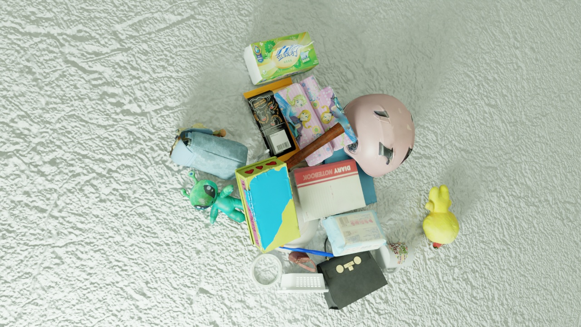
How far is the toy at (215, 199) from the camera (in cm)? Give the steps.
Endpoints: (180, 190), (244, 214)
Real span ≈ 17.8 cm
Span in pixels = √((244 − 180)² + (214 − 190)²) = 68 px
Focal length ≈ 420 px
Depth = focal length × real span ÷ span in pixels = 420 × 17.8 ÷ 68 = 109.9 cm
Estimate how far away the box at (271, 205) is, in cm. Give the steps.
Endpoints: (259, 161), (278, 247)
Real span ≈ 22.6 cm
Span in pixels = √((278 − 259)² + (247 − 161)²) = 88 px
Depth = focal length × real span ÷ span in pixels = 420 × 22.6 ÷ 88 = 107.9 cm
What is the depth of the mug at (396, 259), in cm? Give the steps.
Endpoints: (374, 255), (414, 255)
Real span ≈ 12.3 cm
Span in pixels = 414 − 374 = 40 px
Depth = focal length × real span ÷ span in pixels = 420 × 12.3 ÷ 40 = 129.2 cm
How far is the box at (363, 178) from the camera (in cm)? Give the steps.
Endpoints: (329, 157), (376, 202)
Real span ≈ 19.9 cm
Span in pixels = √((376 − 329)² + (202 − 157)²) = 65 px
Depth = focal length × real span ÷ span in pixels = 420 × 19.9 ÷ 65 = 128.6 cm
